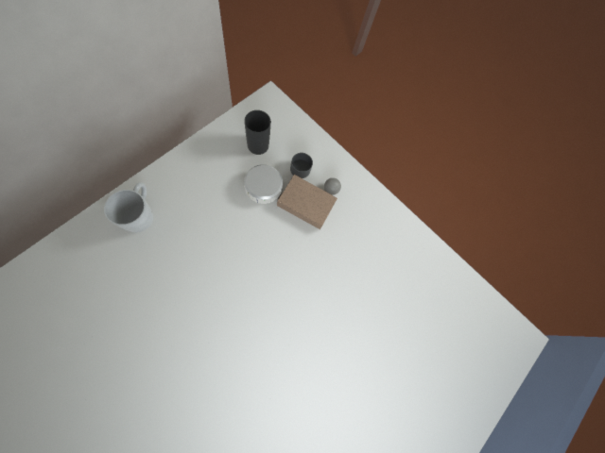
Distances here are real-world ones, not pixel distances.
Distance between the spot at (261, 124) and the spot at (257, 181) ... 0.139 meters
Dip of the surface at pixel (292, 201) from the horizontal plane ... 0°
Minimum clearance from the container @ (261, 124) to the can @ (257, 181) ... 0.042 meters
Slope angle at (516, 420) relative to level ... 90°
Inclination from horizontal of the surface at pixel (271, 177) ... 0°
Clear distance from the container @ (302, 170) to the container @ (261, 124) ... 0.066 meters
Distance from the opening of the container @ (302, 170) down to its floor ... 0.030 meters
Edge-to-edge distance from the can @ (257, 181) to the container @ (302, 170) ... 0.033 meters
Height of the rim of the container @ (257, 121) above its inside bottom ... 0.091 meters
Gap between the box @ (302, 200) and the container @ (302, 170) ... 0.008 meters
